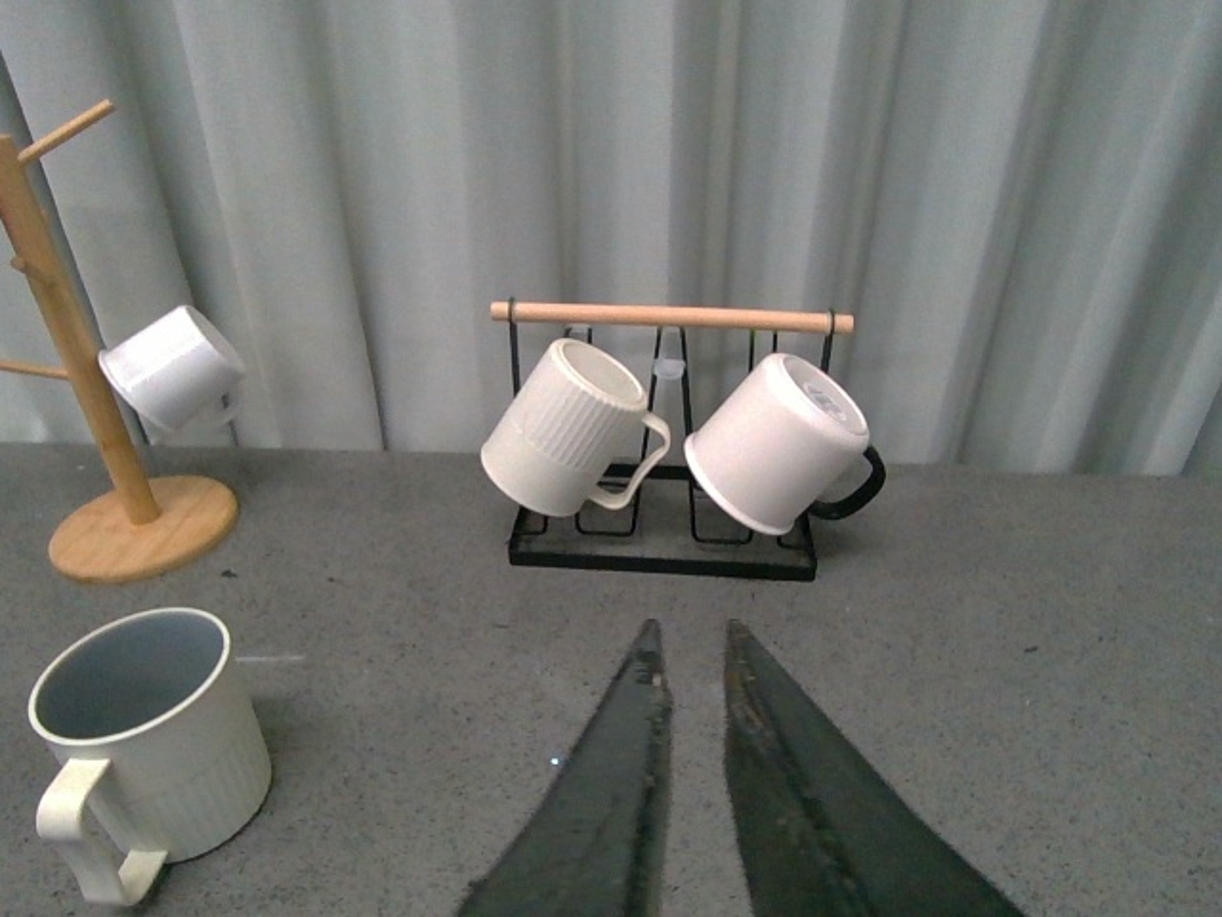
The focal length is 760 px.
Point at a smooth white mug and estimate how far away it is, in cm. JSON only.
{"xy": [781, 446], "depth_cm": 46.3}
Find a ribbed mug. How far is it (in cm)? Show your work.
Location: (569, 426)
Endpoints: (532, 512), (627, 370)
Size in the image = √((627 - 532)² + (512 - 370)²) = 171 px
Physical size ≈ 11.5 cm
Distance from the camera = focal length · physical size / size in the image = 760 · 11.5 / 171 = 51.1 cm
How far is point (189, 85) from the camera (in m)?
0.56
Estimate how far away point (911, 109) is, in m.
0.58
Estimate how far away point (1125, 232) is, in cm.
57.9
